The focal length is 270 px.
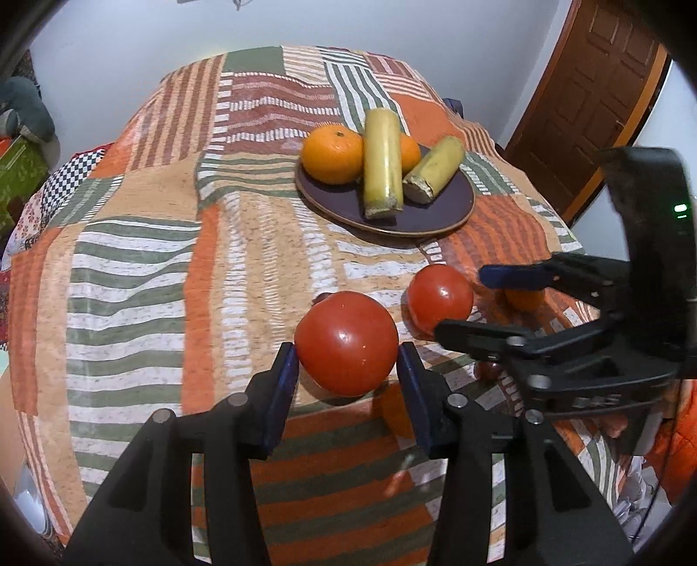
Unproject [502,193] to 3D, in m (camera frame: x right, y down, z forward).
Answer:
(0.205, -0.117, 0.305)

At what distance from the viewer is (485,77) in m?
1.21

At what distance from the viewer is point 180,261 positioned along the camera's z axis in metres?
0.18

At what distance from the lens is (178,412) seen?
11.8 centimetres

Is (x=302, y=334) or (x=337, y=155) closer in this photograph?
(x=302, y=334)

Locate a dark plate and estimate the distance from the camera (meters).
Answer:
(440, 213), 0.245 meters

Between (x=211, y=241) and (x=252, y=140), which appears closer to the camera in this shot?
(x=211, y=241)

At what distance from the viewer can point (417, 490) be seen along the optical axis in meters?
0.11

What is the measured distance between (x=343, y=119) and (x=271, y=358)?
1.180ft

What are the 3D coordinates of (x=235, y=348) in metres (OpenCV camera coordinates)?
(-0.071, 0.042, 0.152)

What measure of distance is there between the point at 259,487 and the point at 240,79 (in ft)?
1.57

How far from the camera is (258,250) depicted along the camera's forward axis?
0.20 metres

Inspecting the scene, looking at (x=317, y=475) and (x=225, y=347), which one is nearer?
(x=317, y=475)

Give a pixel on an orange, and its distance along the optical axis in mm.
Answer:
(525,298), 176 mm

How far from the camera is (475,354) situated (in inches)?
4.40

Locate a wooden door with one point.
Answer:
(601, 96)

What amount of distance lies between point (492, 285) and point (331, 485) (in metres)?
0.17

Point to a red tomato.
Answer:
[346, 343]

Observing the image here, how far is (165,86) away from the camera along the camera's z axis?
26.1 cm

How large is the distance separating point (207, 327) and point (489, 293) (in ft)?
0.69

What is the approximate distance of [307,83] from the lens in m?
0.36
